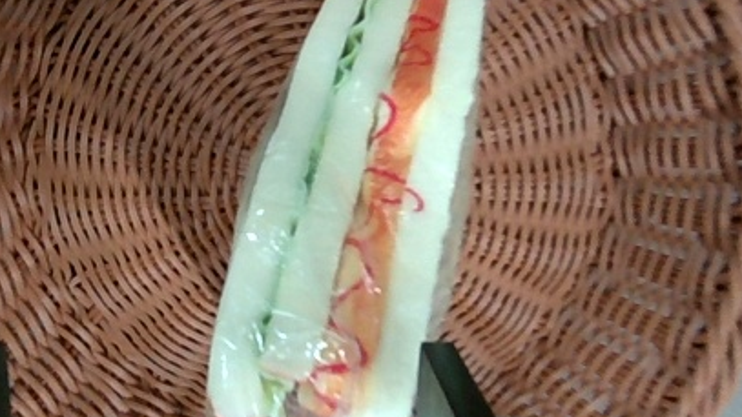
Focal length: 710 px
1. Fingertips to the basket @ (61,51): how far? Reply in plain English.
Around 146 millimetres to the basket @ (61,51).
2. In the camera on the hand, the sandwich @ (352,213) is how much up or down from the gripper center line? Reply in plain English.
Looks like 29 millimetres up.
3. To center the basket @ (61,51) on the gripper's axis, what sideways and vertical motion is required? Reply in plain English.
Move the gripper 70 millimetres left and 65 millimetres up.
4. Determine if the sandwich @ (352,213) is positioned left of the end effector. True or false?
False
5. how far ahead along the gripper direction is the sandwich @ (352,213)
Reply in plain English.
Roughly 19 millimetres ahead of the tips.
